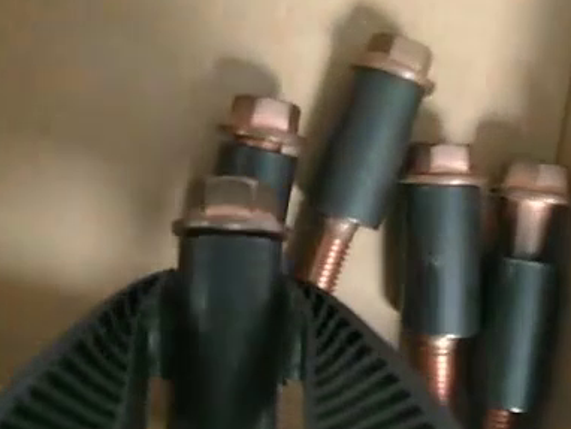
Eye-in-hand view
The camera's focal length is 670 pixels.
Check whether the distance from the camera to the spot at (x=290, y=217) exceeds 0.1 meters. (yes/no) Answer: Yes.
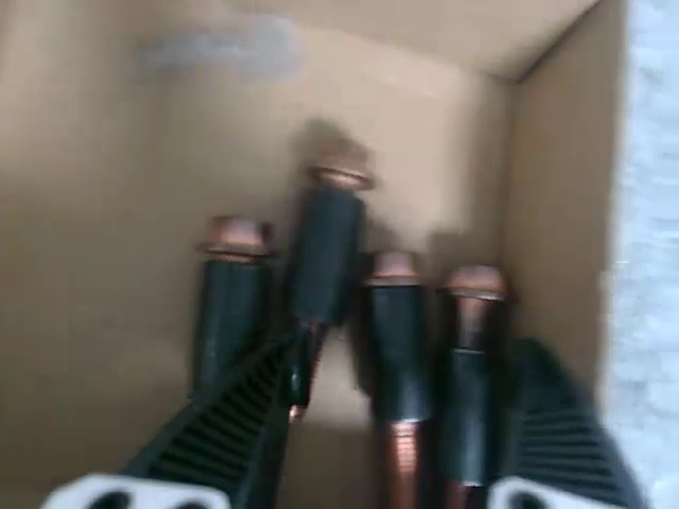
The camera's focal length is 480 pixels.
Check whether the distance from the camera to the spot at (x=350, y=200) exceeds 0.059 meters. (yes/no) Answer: Yes.
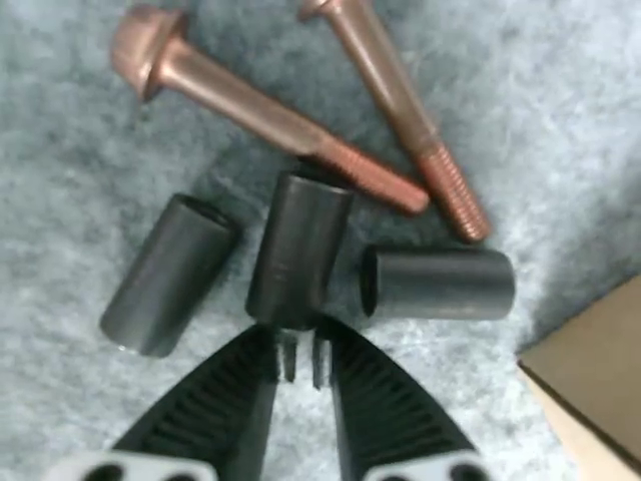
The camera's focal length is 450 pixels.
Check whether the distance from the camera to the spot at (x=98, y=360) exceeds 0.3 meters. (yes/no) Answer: No.
